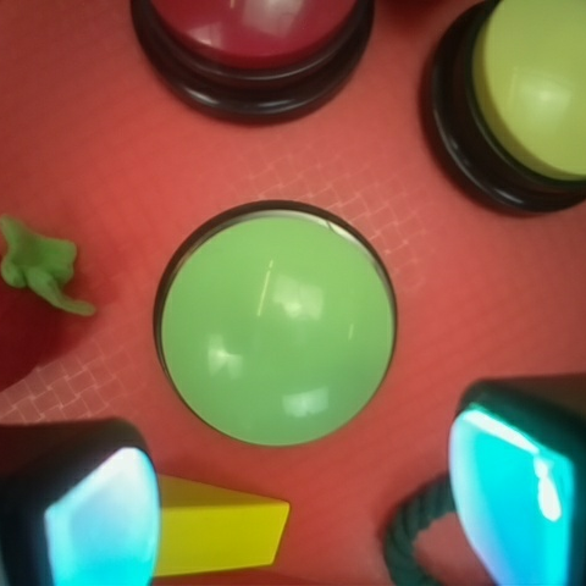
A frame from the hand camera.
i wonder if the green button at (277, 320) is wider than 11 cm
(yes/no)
No.

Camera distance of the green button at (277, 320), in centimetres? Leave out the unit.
12.1

